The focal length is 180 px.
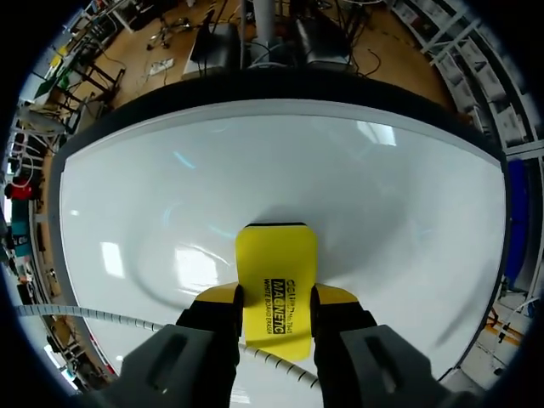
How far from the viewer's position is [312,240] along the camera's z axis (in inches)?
3.79

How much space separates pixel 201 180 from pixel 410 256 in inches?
7.74

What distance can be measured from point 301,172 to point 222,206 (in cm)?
6.4

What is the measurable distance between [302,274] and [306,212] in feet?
0.160

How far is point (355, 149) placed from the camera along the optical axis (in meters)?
0.129

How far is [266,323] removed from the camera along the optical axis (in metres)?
0.095

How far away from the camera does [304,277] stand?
96 millimetres

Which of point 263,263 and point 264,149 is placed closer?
point 263,263

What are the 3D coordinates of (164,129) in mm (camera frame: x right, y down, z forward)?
(-104, -73, 131)

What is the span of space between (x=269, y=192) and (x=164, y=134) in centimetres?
11.2

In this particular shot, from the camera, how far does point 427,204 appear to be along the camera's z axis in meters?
0.129

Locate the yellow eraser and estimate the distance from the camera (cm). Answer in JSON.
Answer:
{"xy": [277, 268], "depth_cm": 9.6}

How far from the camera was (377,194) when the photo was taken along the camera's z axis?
129 mm

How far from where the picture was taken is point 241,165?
0.130 metres

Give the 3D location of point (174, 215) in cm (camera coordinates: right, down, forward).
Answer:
(-8.4, 0.6, 13.1)

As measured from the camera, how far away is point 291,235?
9.7 centimetres

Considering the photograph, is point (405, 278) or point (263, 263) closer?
point (263, 263)
